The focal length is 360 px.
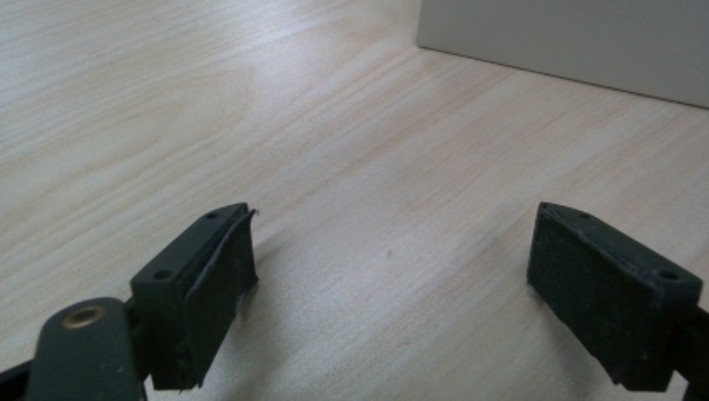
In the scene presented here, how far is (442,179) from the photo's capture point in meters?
0.12

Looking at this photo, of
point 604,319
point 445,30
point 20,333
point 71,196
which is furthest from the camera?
point 445,30

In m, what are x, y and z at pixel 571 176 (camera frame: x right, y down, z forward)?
(0.072, -0.008, 0.120)

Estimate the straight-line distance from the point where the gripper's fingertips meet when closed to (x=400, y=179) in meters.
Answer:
0.02

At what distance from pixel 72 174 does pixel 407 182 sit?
112mm

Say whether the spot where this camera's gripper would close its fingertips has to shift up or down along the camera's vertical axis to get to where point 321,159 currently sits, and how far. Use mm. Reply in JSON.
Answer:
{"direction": "up", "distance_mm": 21}

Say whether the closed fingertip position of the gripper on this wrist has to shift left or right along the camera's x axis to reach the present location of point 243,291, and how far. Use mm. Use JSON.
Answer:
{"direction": "left", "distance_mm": 39}

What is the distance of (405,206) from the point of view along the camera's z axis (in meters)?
0.12

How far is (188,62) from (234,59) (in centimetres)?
1.9

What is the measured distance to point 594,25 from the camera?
126 mm

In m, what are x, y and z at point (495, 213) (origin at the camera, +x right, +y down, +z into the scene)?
(0.044, 0.004, 0.114)

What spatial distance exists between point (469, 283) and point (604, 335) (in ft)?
0.12

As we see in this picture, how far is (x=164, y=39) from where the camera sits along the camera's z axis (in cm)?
15.4

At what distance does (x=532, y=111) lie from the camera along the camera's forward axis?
0.440 feet

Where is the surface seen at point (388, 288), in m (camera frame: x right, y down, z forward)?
(0.010, 0.025, 0.102)

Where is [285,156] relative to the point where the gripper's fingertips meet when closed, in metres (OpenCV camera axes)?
(-0.033, -0.023, 0.011)

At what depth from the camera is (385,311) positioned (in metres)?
0.10

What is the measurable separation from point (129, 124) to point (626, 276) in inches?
5.97

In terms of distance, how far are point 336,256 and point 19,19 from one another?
181mm

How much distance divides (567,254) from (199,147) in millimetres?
115

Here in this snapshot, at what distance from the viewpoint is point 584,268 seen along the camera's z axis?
71mm

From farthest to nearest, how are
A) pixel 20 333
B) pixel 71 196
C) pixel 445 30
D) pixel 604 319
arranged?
pixel 445 30, pixel 71 196, pixel 20 333, pixel 604 319

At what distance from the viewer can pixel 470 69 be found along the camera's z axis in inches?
5.70

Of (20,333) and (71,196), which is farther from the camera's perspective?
(71,196)

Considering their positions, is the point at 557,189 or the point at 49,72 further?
the point at 49,72

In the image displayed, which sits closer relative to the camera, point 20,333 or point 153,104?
point 20,333

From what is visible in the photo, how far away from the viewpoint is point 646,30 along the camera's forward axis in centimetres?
12.3
